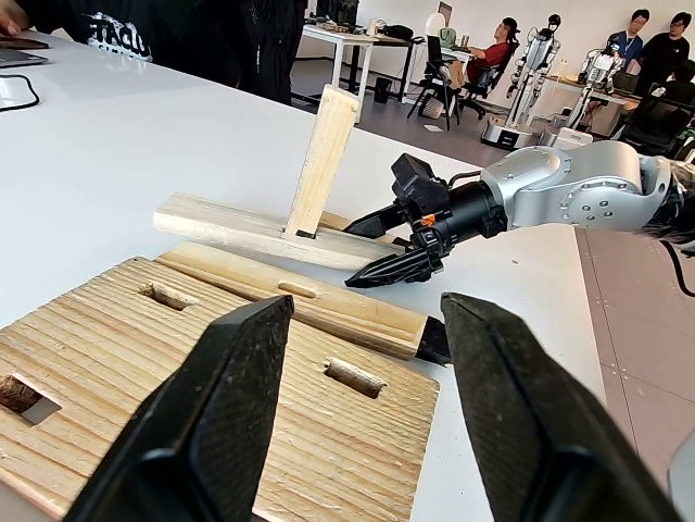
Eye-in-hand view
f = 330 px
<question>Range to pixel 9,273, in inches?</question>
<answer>9.4 inches.</answer>
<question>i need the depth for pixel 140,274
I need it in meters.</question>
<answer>0.225 meters.</answer>
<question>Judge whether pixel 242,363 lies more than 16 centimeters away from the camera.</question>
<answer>No.</answer>
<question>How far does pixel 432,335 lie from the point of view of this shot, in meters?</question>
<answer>0.248 meters.</answer>
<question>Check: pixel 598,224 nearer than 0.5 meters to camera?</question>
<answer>Yes.</answer>
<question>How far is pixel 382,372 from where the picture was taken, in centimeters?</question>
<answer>19.9 centimeters.</answer>
